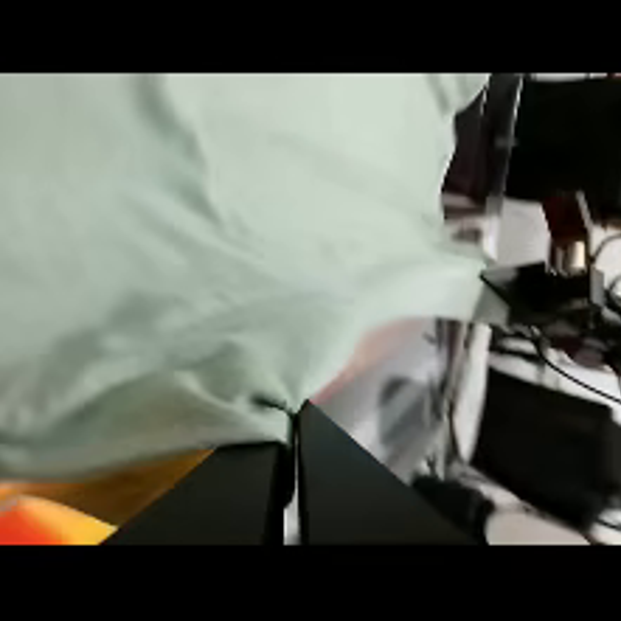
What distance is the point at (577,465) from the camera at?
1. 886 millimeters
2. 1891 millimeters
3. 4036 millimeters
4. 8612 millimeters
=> 2.
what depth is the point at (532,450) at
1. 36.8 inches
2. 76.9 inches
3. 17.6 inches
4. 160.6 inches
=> 2.
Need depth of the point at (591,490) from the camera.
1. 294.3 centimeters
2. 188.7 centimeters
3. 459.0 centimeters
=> 2.
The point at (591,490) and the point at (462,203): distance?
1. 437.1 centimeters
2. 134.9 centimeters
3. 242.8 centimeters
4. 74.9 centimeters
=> 2.
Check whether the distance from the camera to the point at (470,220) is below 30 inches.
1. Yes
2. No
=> 2.
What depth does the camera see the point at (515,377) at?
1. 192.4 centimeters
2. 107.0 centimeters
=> 1.
